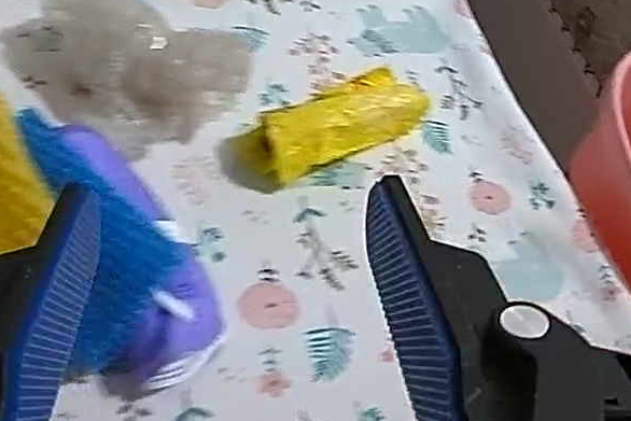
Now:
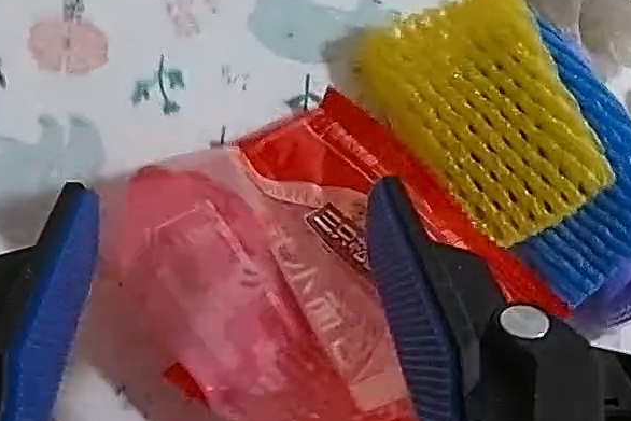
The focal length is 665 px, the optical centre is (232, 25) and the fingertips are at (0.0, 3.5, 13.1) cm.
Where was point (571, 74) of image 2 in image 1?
[55, 166]
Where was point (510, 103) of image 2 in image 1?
out of view
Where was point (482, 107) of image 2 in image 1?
out of view
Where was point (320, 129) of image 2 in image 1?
out of view
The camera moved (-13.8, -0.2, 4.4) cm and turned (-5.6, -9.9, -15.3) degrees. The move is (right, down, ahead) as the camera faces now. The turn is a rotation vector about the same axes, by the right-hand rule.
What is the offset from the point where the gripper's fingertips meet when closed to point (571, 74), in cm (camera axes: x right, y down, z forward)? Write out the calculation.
In image 1: (55, 166)
Lens distortion: too large to triangulate
Estimated depth: about 19.1 cm
Right of the camera: about 10.8 cm
Down from the camera: about 1.6 cm
From the fingertips = (right, down, depth) - fingertips = (10.8, 1.6, 19.1) - (0.0, 3.5, 13.1) = (10.8, -1.9, 6.0) cm
Between the fingers? no
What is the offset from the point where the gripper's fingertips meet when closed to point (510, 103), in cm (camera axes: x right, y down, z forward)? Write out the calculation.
In image 1: out of view, so can't triangulate
Estimated depth: about 18.2 cm
Right of the camera: about 8.2 cm
Down from the camera: about 2.3 cm
From the fingertips = (right, down, depth) - fingertips = (8.2, 2.3, 18.2) - (0.0, 3.5, 13.1) = (8.2, -1.2, 5.1) cm
Between the fingers? no
